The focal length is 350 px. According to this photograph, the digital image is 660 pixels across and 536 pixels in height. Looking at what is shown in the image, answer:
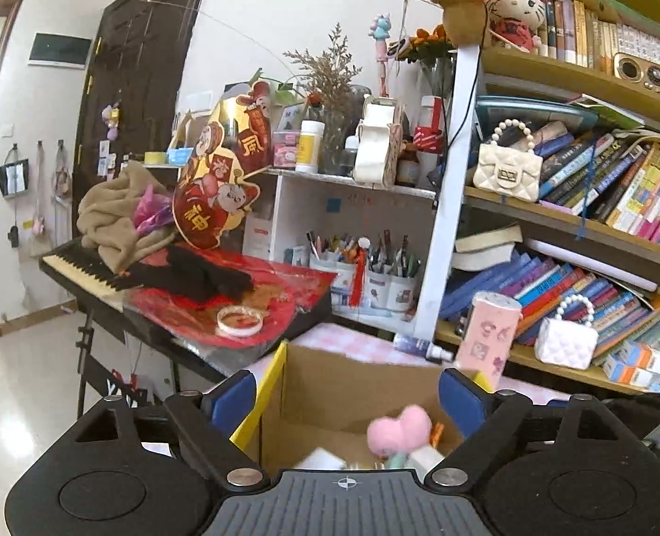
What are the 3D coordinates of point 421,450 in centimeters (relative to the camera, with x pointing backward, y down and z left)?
(-31.2, 18.5, -9.2)

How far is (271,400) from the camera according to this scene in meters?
0.332

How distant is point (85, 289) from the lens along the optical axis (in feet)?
2.259

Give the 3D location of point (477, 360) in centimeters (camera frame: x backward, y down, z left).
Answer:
(-49.8, 14.4, -23.0)

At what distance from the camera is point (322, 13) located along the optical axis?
35.49 inches

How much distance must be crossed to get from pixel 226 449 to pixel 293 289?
0.636 meters

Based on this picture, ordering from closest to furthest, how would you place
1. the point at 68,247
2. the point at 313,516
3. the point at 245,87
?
1. the point at 313,516
2. the point at 245,87
3. the point at 68,247

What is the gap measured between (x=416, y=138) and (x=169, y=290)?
23.89 inches

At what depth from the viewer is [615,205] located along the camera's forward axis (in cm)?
50.7

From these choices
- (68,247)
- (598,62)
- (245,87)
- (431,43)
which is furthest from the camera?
(68,247)

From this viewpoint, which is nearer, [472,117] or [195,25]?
[472,117]

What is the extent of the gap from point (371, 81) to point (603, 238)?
662 millimetres

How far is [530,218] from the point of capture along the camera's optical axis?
62.6cm

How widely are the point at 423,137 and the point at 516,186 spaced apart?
247 mm

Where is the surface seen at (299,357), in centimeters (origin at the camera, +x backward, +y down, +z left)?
(-38.3, 10.0, 3.5)

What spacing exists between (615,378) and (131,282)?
1064 mm

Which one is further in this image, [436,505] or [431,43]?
[431,43]

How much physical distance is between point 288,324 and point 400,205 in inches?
18.93

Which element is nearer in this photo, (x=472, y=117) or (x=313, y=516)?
(x=313, y=516)

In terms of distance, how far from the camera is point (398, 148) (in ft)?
2.175

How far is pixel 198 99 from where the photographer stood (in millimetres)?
1198

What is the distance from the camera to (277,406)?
372 mm

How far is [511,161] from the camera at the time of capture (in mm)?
530
